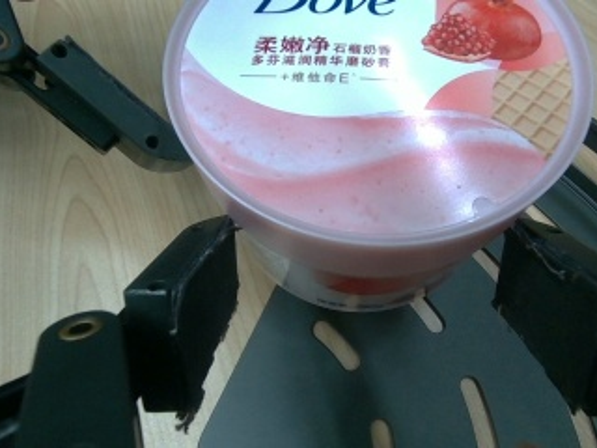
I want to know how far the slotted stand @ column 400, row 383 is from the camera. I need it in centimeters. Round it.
around 16 cm
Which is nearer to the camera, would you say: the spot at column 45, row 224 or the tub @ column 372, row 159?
the tub @ column 372, row 159
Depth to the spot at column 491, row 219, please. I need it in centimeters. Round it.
around 6 cm
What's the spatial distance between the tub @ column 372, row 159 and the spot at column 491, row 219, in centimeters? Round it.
around 2 cm
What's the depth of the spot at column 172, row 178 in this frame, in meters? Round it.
around 0.22 m
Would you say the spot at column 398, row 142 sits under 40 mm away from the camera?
no
